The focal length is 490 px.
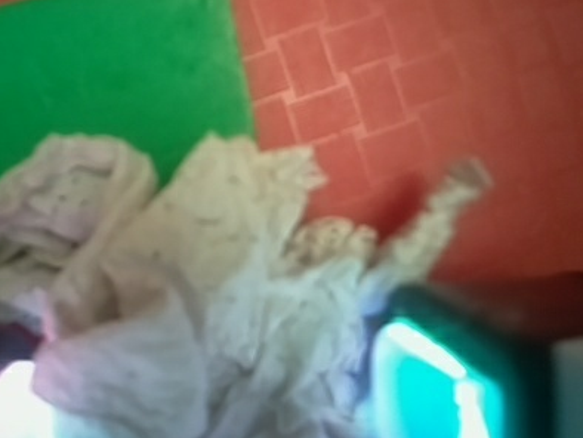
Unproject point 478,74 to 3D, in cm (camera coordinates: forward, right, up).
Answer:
(7.7, 2.9, 2.2)

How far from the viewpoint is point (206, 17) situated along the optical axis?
0.055 m

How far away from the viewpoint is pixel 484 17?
0.252 ft

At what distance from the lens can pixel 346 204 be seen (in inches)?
2.97

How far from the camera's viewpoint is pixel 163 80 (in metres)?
0.055

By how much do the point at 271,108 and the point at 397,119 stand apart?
0.063 ft

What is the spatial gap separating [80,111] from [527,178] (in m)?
0.066

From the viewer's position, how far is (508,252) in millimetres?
80

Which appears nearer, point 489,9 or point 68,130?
point 68,130

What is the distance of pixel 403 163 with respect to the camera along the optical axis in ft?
0.251

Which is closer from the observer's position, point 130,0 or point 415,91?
point 130,0

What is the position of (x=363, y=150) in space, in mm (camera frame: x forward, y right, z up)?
(75, 11, 10)

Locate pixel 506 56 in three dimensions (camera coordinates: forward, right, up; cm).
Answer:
(7.8, 3.3, 2.5)

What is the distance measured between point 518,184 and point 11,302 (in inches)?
2.94

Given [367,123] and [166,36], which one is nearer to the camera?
[166,36]

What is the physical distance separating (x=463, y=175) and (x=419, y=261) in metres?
0.016

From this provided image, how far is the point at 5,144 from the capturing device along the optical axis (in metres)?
0.053

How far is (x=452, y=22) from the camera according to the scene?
0.076 meters

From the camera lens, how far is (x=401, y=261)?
7.1cm
